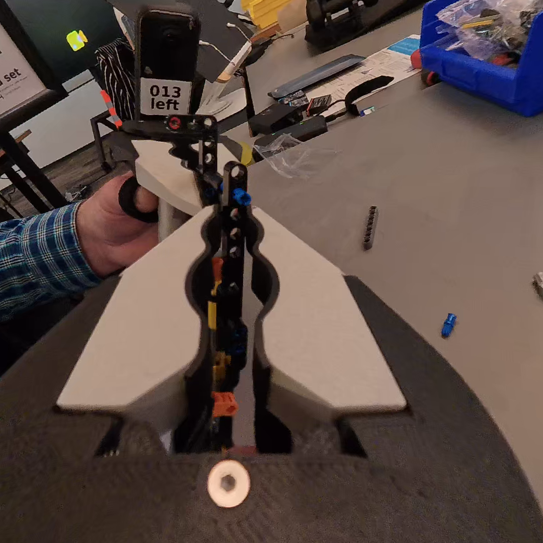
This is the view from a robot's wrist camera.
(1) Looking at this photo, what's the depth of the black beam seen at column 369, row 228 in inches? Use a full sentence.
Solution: The range from the camera to the black beam seen at column 369, row 228 is 13.6 inches.
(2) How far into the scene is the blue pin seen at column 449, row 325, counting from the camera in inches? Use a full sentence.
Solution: The estimated depth of the blue pin seen at column 449, row 325 from the camera is 9.9 inches.
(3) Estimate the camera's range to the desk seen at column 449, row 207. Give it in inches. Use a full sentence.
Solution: In camera coordinates, the desk seen at column 449, row 207 has a depth of 13.2 inches.
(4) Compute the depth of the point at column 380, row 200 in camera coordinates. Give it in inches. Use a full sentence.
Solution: The distance between the lens and the point at column 380, row 200 is 15.0 inches.
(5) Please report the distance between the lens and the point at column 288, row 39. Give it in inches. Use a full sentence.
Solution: The distance between the lens and the point at column 288, row 39 is 50.1 inches.
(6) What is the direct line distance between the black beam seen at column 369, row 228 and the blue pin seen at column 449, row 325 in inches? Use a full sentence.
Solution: The Euclidean distance from the black beam seen at column 369, row 228 to the blue pin seen at column 449, row 325 measures 4.9 inches.
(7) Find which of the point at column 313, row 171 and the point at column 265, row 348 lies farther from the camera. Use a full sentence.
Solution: Between the point at column 313, row 171 and the point at column 265, row 348, the one lying at greater depth is the point at column 313, row 171.
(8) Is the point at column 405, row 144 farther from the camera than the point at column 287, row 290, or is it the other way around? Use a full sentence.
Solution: Ranking the point at column 405, row 144 and the point at column 287, row 290 by depth, the farther comes out as the point at column 405, row 144.
